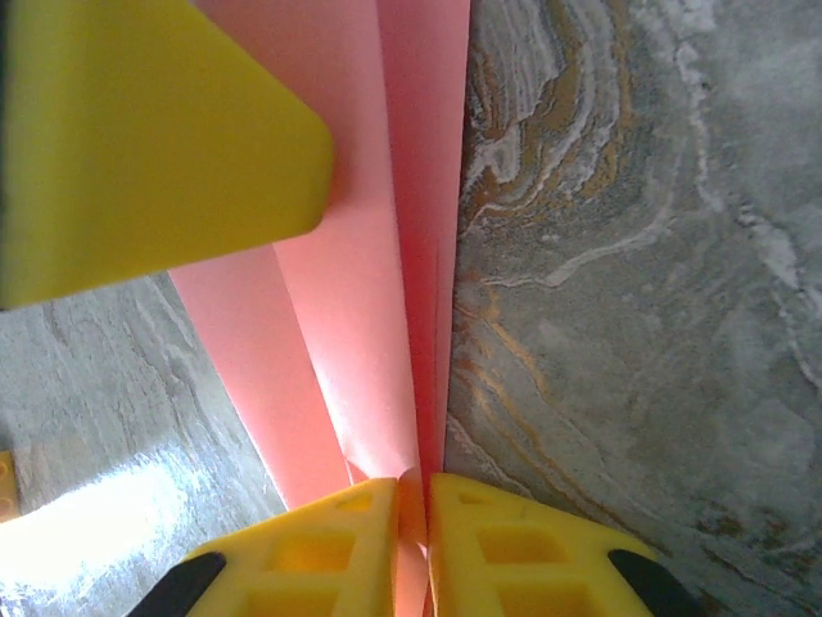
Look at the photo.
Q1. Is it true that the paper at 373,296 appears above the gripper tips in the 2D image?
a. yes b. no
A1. a.

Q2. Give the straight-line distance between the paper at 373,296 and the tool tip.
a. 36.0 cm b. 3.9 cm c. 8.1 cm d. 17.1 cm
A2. b.

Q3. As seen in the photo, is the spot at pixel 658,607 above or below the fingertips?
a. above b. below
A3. b.

